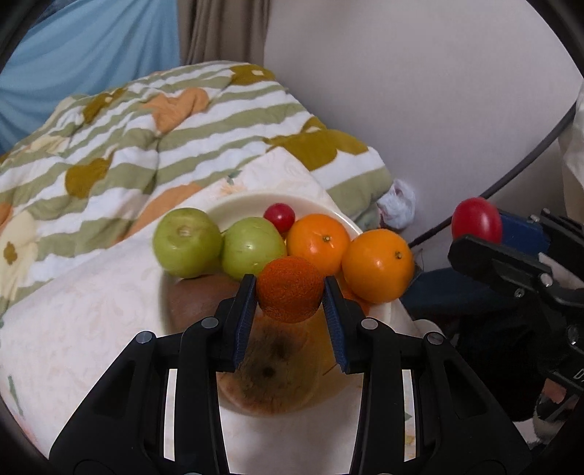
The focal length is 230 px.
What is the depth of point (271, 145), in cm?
49.5
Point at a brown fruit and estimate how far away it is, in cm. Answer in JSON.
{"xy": [270, 369], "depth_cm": 11.0}
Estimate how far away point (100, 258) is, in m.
0.187
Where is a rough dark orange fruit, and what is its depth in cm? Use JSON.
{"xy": [289, 289], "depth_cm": 10.1}
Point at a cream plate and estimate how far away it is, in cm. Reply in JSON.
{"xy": [234, 205], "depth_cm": 20.7}
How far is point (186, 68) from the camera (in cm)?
77.6
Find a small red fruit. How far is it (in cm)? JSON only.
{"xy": [279, 216], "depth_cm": 20.0}
